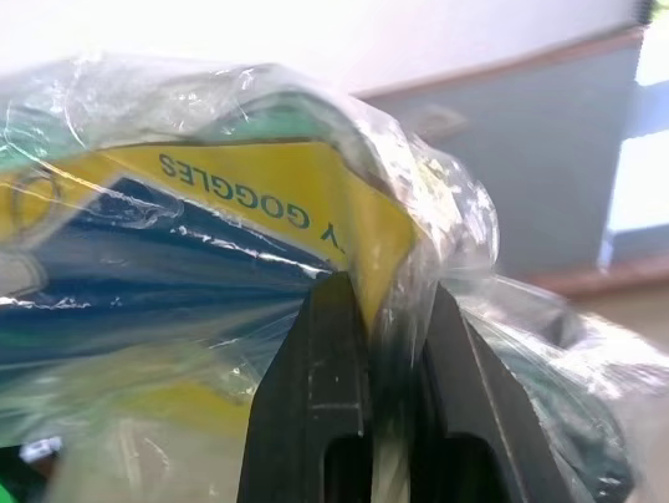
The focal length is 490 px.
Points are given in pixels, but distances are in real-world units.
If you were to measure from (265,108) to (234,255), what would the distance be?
0.03 metres

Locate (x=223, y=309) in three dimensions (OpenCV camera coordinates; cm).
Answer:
(-2.7, 1.4, 11.6)

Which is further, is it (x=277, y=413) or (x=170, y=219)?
(x=170, y=219)

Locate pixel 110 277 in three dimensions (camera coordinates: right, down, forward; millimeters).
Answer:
(-55, 6, 119)

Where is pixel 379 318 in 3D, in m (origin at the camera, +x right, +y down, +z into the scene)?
(0.007, 0.010, 0.072)

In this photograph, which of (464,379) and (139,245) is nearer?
(464,379)

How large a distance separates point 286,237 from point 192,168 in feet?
0.09

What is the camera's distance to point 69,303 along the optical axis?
121mm

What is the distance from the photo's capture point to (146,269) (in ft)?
0.38

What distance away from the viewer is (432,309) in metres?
0.07

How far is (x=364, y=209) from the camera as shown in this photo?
7.8cm

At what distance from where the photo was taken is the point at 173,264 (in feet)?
0.38

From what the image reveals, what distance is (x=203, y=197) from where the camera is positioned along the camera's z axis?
112mm

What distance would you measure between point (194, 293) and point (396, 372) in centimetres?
6.1

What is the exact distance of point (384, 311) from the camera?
0.07m

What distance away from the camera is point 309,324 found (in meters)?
0.07

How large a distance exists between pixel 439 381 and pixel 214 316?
0.07 metres

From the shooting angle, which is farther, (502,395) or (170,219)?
(170,219)

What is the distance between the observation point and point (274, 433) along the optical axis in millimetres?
62
